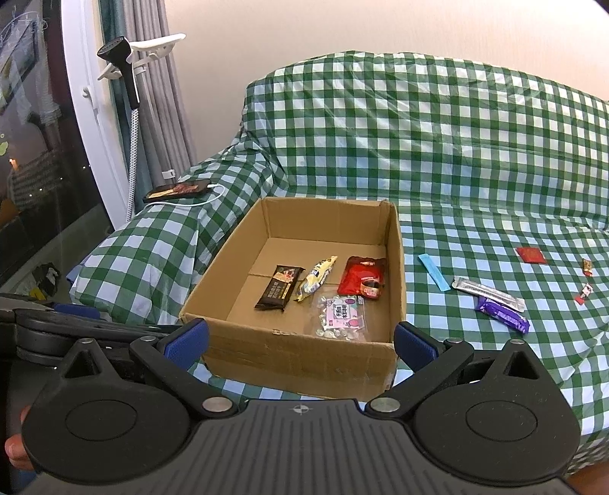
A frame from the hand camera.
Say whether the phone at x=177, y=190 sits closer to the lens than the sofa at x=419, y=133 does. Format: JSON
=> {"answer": true}
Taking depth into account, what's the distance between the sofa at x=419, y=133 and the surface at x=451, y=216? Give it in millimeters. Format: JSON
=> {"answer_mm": 243}
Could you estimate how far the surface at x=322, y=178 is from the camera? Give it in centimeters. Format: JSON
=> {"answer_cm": 81.7}
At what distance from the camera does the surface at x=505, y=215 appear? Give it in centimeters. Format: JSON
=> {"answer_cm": 65.6}
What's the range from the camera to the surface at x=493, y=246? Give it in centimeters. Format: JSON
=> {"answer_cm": 58.0}
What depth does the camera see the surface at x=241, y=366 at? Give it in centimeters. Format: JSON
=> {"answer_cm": 37.1}
